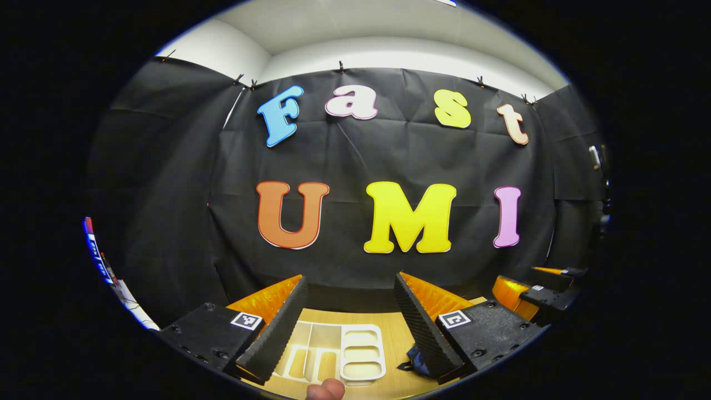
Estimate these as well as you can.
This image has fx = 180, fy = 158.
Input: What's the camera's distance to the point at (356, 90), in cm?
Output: 58.3
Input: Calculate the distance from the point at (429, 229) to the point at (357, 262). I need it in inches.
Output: 11.1
